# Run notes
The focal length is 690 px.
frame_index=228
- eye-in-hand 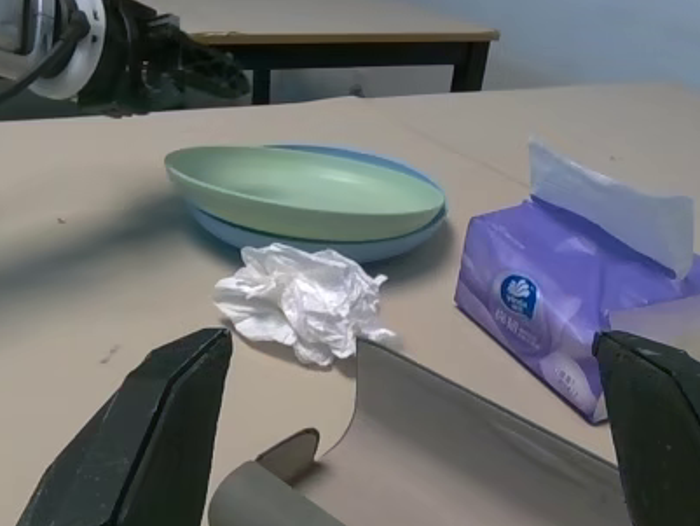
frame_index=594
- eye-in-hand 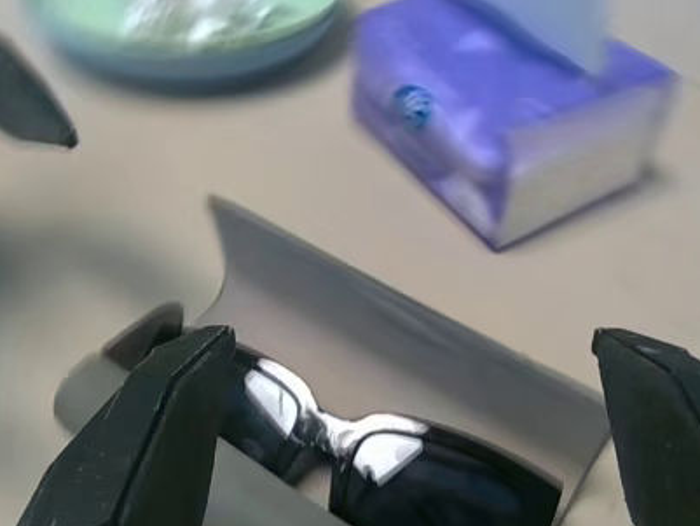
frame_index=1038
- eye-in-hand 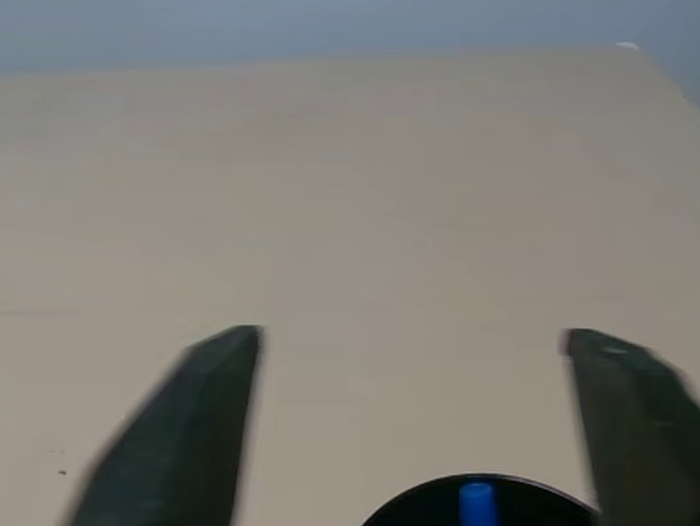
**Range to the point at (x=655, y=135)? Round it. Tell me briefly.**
Close to 70 cm.

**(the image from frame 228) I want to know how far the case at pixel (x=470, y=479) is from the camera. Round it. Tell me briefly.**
I'd estimate 26 cm.

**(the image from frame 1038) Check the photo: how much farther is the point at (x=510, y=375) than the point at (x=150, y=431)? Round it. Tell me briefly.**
The gap is 32 cm.

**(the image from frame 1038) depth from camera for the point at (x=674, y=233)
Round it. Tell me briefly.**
54 cm or so.

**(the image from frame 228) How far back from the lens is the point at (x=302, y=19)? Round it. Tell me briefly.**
The point at (x=302, y=19) sits about 143 cm away.

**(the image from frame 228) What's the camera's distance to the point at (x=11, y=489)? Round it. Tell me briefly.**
It's 25 cm away.

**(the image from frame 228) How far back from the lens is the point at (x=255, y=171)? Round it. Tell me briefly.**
I'd say 54 cm.

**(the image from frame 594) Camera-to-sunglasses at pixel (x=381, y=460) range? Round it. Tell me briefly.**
Looks like 20 cm.

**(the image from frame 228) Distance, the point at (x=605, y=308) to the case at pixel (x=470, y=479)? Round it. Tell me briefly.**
Around 11 cm.

